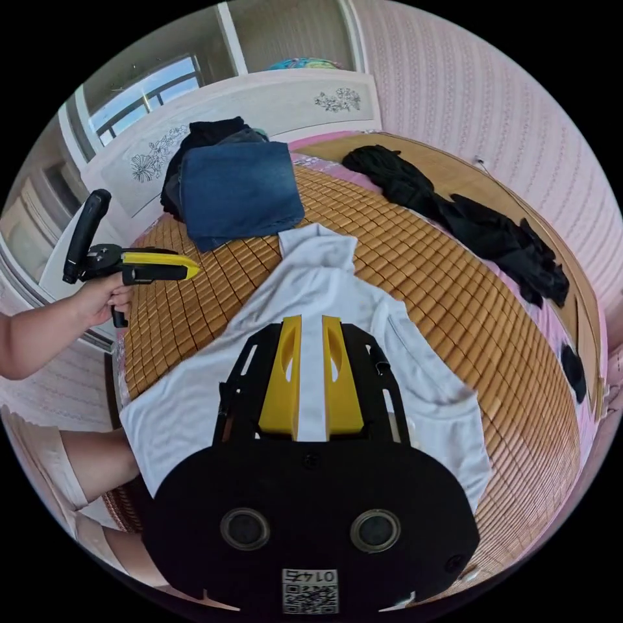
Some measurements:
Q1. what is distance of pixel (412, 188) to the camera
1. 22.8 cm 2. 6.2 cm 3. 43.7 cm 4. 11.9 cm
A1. 3.

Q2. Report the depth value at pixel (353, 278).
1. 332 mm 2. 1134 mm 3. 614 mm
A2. 1.

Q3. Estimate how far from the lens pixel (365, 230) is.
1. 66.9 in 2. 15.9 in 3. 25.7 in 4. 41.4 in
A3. 2.

